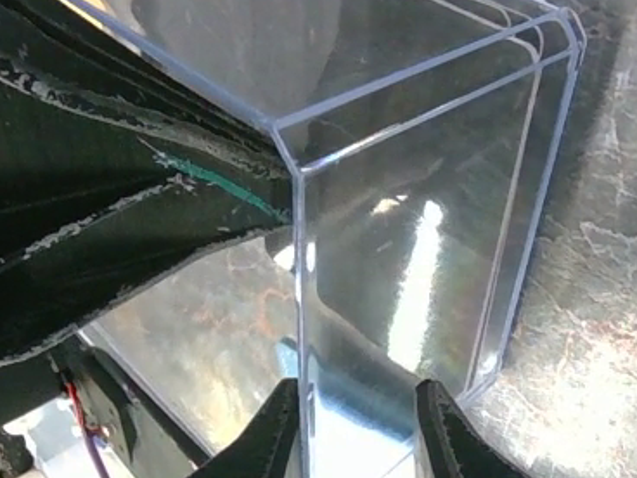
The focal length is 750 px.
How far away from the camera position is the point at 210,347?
32.2cm

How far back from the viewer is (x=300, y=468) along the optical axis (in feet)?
0.372

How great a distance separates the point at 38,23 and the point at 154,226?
44 mm

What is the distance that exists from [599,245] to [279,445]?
0.239ft

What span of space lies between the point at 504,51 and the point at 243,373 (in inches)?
8.00

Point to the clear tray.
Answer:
[421, 116]

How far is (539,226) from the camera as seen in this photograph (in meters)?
0.147

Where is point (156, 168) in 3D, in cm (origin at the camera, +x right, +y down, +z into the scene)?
(-3.0, -1.3, 14.5)

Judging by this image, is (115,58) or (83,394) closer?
(115,58)

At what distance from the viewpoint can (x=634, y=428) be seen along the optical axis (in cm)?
14.8

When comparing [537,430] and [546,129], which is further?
[537,430]

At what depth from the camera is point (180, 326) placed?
0.340m

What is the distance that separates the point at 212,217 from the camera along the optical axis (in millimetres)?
160

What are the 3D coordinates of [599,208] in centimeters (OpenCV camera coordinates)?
(5.1, -0.5, 13.4)

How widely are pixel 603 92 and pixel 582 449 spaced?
82 millimetres

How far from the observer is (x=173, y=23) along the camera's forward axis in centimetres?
21.9

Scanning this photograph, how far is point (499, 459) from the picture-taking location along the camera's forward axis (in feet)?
0.319

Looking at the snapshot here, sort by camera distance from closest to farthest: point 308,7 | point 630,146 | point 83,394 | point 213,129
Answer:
1. point 630,146
2. point 213,129
3. point 308,7
4. point 83,394
